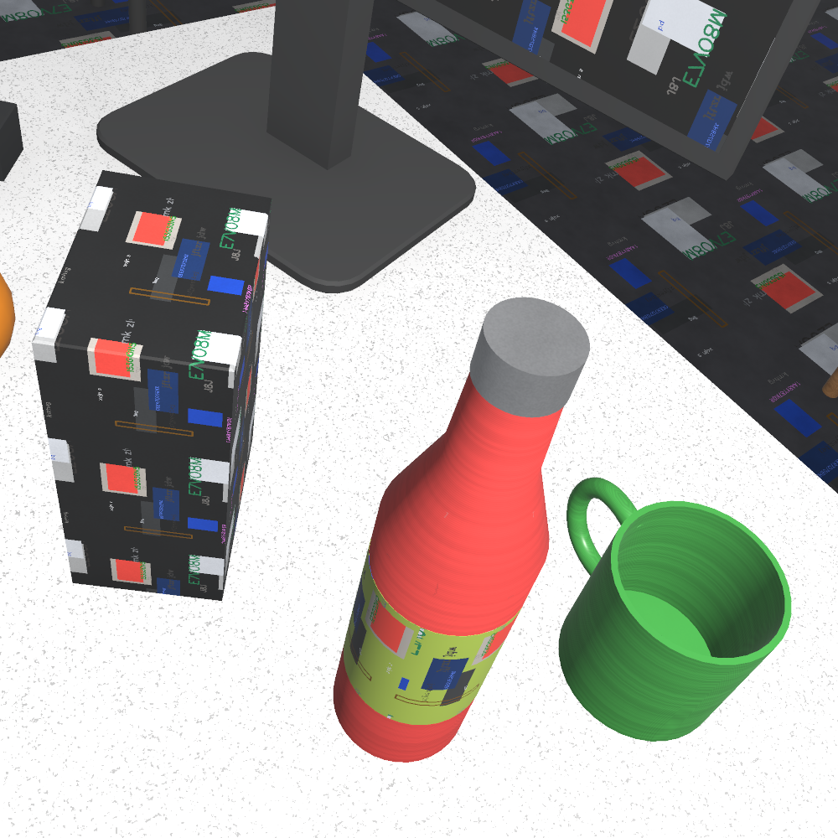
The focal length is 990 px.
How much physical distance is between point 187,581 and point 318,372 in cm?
15.9

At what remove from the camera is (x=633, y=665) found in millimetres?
412

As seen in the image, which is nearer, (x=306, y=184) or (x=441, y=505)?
(x=441, y=505)

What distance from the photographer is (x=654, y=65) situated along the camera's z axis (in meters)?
0.473

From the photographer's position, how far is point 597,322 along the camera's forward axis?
62.9 cm

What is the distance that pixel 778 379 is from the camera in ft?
5.339

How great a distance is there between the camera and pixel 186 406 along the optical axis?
35.2cm

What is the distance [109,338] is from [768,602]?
296 mm

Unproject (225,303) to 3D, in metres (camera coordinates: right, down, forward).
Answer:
(-0.070, -0.042, 0.356)

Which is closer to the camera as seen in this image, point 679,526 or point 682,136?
point 679,526

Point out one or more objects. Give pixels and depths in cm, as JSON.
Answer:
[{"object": "bottle", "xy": [458, 540], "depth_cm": 30.7}, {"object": "monitor", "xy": [399, 182], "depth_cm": 66.9}]

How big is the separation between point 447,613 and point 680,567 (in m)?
0.189

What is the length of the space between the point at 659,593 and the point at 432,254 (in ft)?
0.885

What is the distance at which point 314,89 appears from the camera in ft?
2.065

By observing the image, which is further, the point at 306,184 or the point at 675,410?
the point at 306,184

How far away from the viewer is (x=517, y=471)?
0.953ft

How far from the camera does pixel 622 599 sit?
1.321 feet

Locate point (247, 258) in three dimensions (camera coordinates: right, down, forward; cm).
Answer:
(-6.5, -6.1, 37.4)
